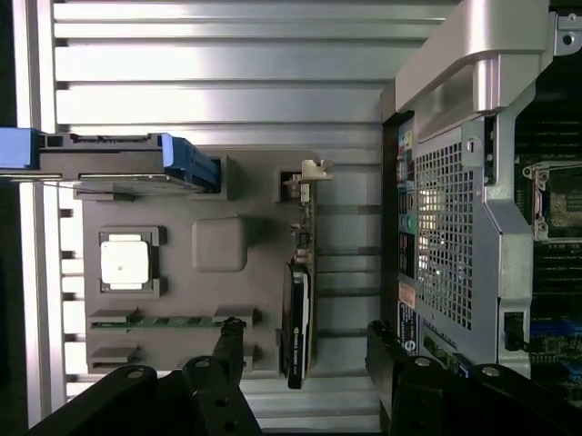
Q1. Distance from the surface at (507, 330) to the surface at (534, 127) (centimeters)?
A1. 23

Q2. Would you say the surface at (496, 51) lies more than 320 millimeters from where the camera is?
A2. No

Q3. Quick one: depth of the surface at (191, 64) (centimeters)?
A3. 33

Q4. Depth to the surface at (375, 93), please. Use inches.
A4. 13

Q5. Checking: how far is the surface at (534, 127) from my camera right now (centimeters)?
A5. 32

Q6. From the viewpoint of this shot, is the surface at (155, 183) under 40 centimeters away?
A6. Yes

